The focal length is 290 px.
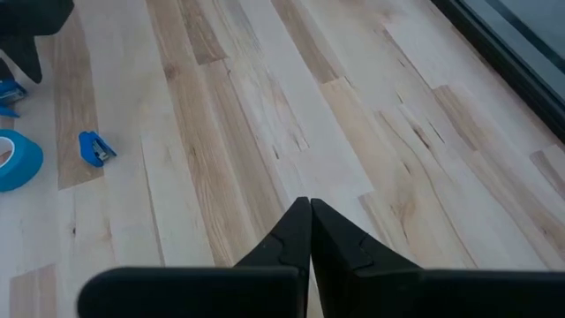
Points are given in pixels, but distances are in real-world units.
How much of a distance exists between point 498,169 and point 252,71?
30.6cm

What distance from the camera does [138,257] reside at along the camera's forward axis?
0.887 feet

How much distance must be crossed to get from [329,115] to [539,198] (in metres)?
0.235

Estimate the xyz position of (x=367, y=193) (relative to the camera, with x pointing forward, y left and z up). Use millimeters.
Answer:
(299, -88, -35)

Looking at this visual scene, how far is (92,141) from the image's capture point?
305 millimetres

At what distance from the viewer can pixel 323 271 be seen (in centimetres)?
8.2

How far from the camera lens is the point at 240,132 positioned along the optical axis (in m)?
0.330

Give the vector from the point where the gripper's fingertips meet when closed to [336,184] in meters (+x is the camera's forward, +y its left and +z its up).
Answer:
(0.194, -0.046, -0.007)

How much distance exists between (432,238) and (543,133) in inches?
7.69

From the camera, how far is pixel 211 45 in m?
0.390

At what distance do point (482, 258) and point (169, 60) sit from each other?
42.0cm

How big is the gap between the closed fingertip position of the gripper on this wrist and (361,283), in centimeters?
5.6

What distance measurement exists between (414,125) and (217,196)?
23.7cm

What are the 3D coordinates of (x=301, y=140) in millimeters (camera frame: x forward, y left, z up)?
(326, -21, 23)

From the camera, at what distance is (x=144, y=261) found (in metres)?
0.269

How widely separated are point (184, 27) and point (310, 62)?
186 millimetres

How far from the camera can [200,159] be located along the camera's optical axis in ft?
1.034

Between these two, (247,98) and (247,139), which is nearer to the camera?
(247,139)

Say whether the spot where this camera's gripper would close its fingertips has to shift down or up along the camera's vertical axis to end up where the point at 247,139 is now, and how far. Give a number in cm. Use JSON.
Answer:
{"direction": "up", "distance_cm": 4.2}

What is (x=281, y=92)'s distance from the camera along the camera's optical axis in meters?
0.356

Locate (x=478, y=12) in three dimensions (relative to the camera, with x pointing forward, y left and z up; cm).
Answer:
(39.7, -27.0, 20.4)

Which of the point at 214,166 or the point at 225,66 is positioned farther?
the point at 225,66

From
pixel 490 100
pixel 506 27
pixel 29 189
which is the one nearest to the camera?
pixel 29 189

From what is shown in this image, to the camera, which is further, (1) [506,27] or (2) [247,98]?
(1) [506,27]

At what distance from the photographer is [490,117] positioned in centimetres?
34.1

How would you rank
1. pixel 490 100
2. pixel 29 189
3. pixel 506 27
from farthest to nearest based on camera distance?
pixel 506 27
pixel 490 100
pixel 29 189

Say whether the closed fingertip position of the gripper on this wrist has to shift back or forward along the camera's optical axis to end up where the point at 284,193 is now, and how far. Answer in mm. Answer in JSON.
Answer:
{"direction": "forward", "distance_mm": 190}
